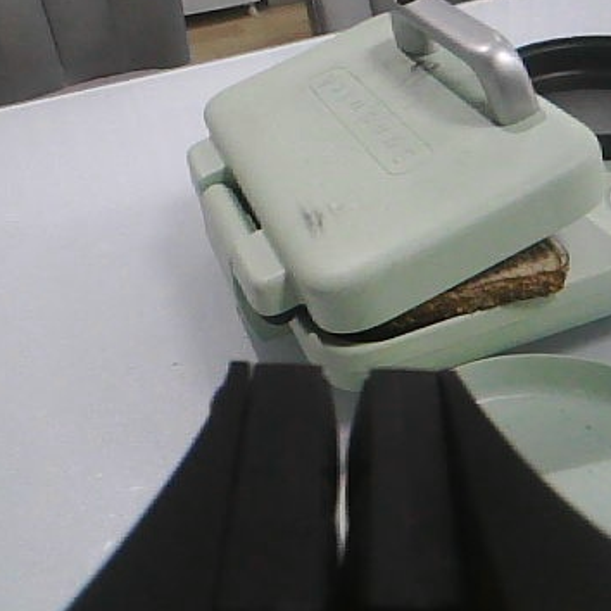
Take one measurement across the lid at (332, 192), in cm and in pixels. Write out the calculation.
True span ≈ 18.5 cm
Edges: (220, 253), (530, 85)
Span in the image = √((530 − 220)² + (253 − 85)²) = 353 px
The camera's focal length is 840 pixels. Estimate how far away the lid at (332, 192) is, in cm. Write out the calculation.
Depth = focal length × true span / span in the image = 840 × 18.5 / 353 = 44.0 cm
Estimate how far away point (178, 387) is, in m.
0.479
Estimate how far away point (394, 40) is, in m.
0.550
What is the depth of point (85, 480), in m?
0.428
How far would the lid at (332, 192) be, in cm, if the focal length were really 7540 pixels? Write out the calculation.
Depth = focal length × true span / span in the image = 7540 × 18.5 / 353 = 395.2 cm
